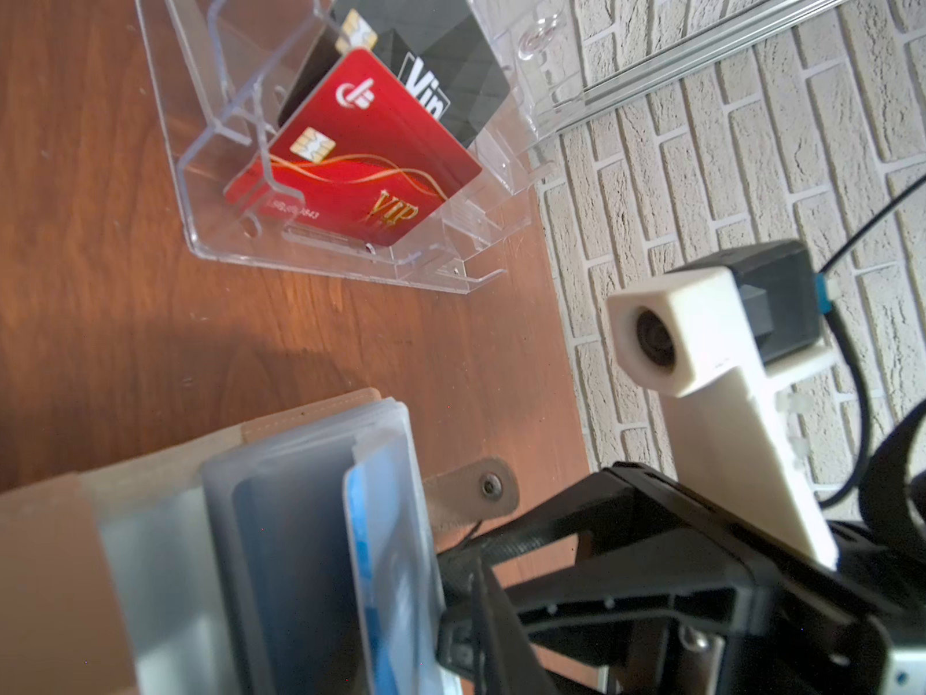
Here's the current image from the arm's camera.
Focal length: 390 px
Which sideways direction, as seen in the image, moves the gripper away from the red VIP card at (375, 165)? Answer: right
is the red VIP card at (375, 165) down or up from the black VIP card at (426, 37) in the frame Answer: down
